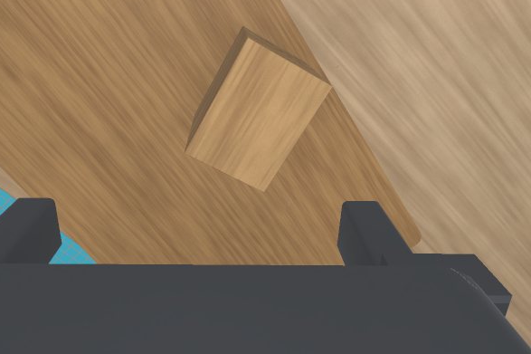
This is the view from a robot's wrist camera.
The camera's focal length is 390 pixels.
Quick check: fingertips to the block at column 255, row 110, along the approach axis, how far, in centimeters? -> 7.9 cm ahead.
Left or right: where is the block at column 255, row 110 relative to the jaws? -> Going by the photo, right.
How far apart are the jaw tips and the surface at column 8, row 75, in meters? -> The gap is 0.198 m.
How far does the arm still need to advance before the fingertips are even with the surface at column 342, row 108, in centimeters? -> 14.8 cm from the fingertips.
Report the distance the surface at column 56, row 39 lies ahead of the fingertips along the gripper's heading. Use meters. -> Roughly 0.145 m ahead of the tips.
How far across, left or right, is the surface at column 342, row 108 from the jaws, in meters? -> I'd say 0.084 m right.
